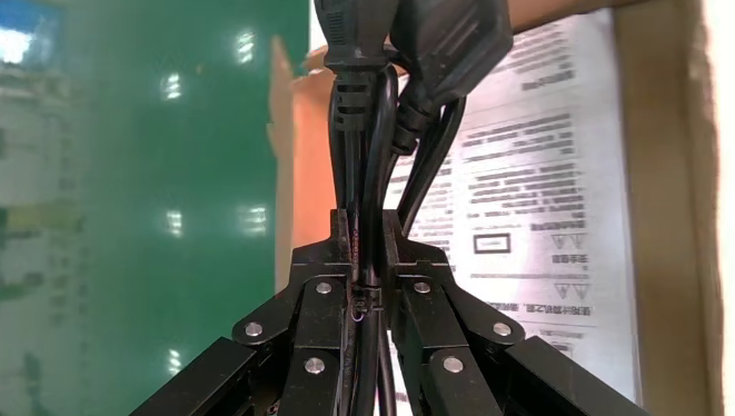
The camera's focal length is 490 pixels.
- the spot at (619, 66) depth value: 21 centimeters
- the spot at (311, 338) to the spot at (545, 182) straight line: 16 centimeters
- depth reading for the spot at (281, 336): 11 centimeters
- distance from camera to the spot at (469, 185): 25 centimeters
